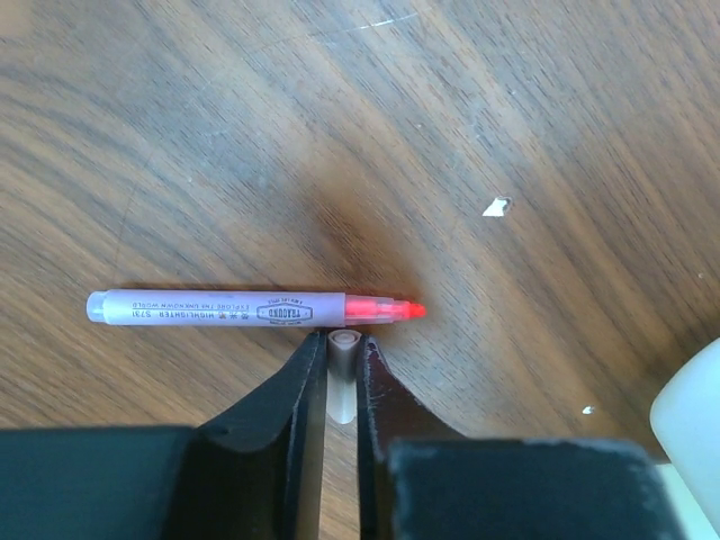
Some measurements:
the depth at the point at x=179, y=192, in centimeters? 13.2 cm
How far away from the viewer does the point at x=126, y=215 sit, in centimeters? 13.4 cm
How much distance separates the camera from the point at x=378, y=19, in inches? 4.5 in
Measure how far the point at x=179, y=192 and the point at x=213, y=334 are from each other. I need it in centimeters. 4.9 cm
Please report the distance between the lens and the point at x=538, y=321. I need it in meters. 0.148 m
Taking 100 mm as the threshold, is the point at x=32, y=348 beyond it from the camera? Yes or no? yes
